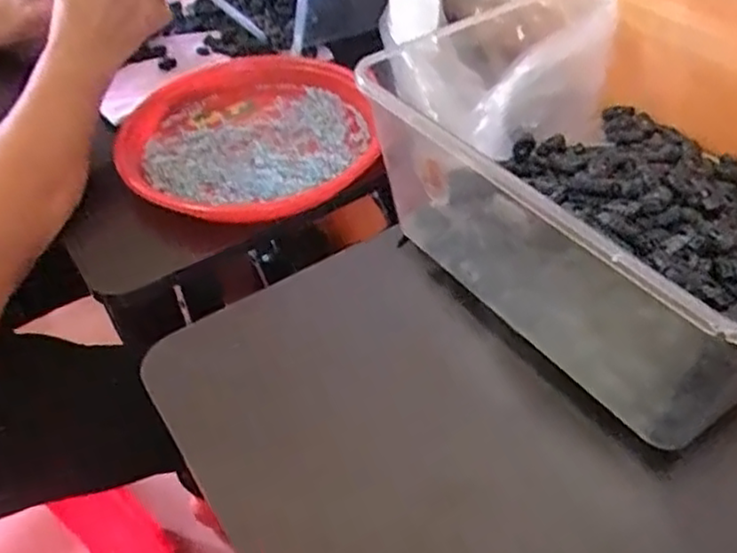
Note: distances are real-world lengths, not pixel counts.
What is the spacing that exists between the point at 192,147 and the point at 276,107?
0.313 ft

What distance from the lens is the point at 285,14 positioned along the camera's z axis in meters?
0.762

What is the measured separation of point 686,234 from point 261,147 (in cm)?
36.8

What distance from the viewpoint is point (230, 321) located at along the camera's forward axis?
1.649 ft

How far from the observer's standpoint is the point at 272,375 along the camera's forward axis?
1.759 ft

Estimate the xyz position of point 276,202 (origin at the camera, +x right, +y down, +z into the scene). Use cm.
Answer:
(-7.5, -6.1, 57.7)

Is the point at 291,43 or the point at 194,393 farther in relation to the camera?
the point at 291,43

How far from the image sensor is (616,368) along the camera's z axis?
432 mm

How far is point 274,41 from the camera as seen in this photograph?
30.71 inches

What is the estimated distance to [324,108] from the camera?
2.285 ft

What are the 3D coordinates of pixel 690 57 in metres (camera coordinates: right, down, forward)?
(0.281, -0.191, 0.615)

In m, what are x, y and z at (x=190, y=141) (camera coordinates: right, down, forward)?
(-0.166, -0.126, 0.658)

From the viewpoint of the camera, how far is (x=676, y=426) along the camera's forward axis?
1.290 feet

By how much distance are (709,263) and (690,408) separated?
98mm

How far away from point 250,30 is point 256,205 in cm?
34.6

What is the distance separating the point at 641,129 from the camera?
2.025ft

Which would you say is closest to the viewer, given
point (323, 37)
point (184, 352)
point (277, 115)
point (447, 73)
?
point (184, 352)

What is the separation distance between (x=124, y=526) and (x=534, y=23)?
89.7cm

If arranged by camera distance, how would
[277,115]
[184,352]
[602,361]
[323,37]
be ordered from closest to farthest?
[602,361] → [184,352] → [277,115] → [323,37]

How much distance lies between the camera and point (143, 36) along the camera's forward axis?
0.730 m

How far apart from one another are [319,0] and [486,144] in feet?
0.880

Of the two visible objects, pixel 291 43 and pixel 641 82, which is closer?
pixel 641 82
